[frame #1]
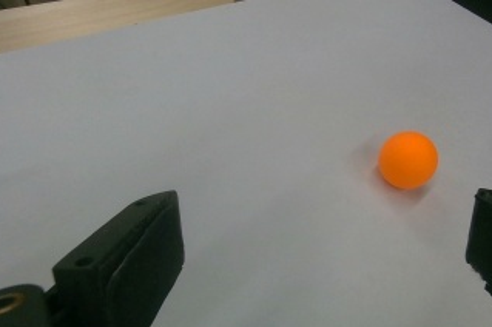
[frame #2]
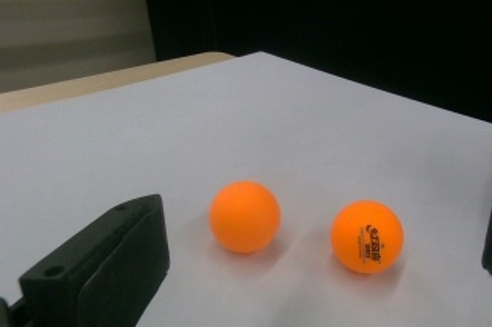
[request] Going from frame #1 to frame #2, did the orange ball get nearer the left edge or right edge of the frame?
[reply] left edge
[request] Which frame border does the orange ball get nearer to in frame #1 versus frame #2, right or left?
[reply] right
